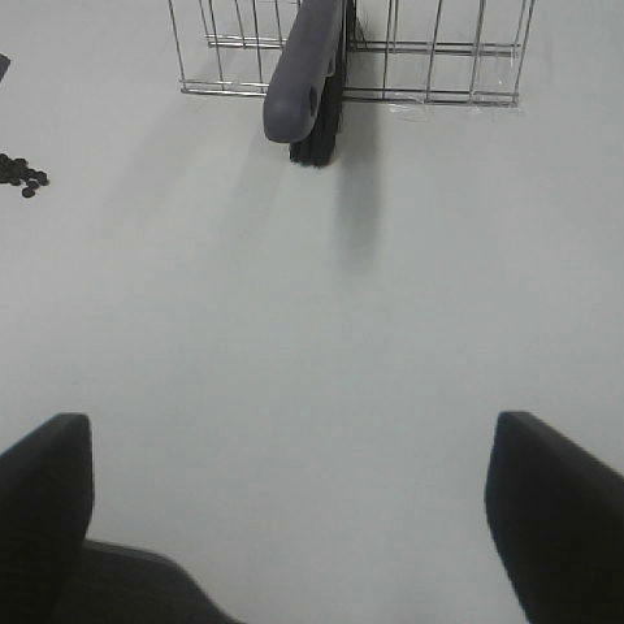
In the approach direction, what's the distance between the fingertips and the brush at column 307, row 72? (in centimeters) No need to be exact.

~28 cm.

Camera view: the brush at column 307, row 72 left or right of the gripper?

Right.

